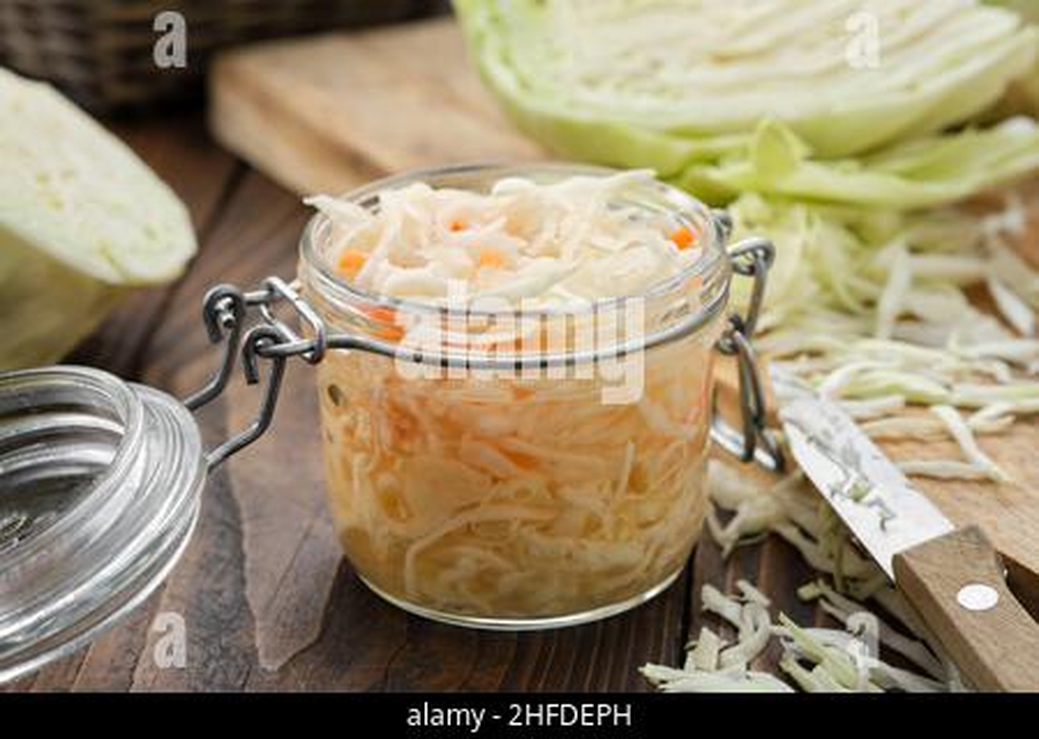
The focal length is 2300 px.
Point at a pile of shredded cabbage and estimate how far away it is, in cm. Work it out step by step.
Position in the image: (511, 241)
Edge pixels: (326, 241), (696, 236)
Span in the image = √((696 - 326)² + (241 - 236)²) = 370 px
True span ≈ 8.6 cm
Distance = focal length · true span / span in the image = 2300 · 8.6 / 370 = 53.5 cm
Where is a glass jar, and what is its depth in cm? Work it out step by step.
Position in the image: (518, 433)
Edge pixels: (329, 493), (712, 368)
Span in the image = √((712 - 329)² + (493 - 368)²) = 403 px
True span ≈ 9.2 cm
Distance = focal length · true span / span in the image = 2300 · 9.2 / 403 = 52.5 cm
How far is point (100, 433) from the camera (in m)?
0.54
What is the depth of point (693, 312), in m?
0.53
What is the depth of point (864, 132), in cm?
71.9
